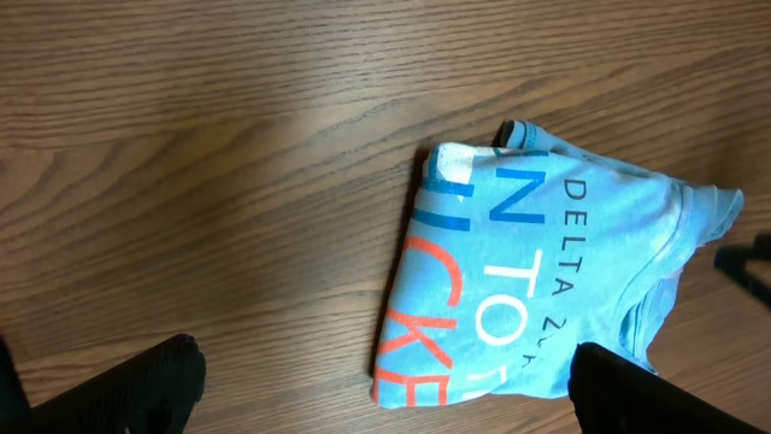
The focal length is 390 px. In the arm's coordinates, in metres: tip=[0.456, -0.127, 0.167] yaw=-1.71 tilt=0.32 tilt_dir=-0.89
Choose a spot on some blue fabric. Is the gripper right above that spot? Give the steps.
Blue fabric: at (555, 233)
Where the gripper would land: (328, 211)
Error right in the image ≈ 0.132 m
Error up in the image ≈ -0.007 m
Image right, in the arm's axes = (cos(yaw), sin(yaw)) = (cos(-1.71), sin(-1.71)) = (-0.139, -0.990)
Image up, in the arm's axes = (-sin(yaw), cos(yaw)) = (0.990, -0.139)
Move = error right * image right + error up * image up = 0.132 * (-0.139, -0.990) + (-0.007) * (0.990, -0.139) = (-0.025, -0.130) m
Target = tip + move = (0.456, -0.127) + (-0.025, -0.130) = (0.431, -0.257) m
Distance to move = sqrt((-0.025)^2 + (-0.130)^2) = 0.132 m
Lined up (within 0.02 m)? 0.132 >= 0.02, so no
